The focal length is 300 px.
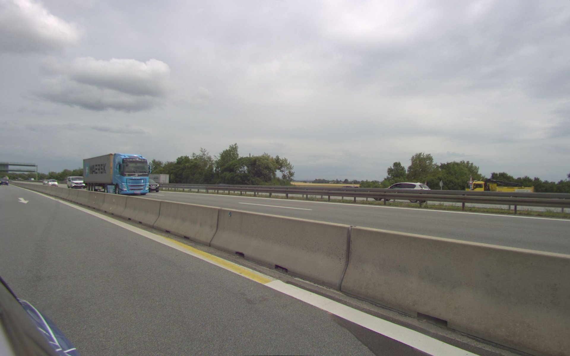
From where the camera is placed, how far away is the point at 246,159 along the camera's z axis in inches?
2970

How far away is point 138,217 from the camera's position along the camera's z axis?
10200 millimetres

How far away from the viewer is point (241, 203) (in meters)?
18.5

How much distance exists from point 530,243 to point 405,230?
284 cm

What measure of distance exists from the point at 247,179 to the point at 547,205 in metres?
62.5

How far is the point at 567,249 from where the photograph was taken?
636cm

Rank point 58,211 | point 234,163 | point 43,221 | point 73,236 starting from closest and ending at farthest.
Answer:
point 73,236, point 43,221, point 58,211, point 234,163

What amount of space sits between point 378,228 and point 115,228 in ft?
26.4

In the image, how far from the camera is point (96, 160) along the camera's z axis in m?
32.8

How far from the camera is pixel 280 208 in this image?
51.8 ft

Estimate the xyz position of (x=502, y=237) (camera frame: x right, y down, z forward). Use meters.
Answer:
(5.67, 1.51, 7.56)

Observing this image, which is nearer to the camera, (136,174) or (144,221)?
(144,221)

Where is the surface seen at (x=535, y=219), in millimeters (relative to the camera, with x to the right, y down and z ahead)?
(9652, 1553, 11236)

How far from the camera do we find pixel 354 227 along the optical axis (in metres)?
9.26

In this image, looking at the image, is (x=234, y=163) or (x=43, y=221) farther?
(x=234, y=163)

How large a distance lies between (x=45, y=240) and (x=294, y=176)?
71360 mm

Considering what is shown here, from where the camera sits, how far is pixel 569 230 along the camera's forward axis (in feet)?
28.2

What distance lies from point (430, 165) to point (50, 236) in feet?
232

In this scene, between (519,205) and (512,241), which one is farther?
(519,205)

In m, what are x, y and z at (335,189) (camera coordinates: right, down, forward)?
(3.58, 0.80, 19.50)

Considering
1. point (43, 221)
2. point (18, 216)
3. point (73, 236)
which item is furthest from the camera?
point (18, 216)

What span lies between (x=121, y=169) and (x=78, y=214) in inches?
732

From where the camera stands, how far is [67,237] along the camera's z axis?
7.59 meters
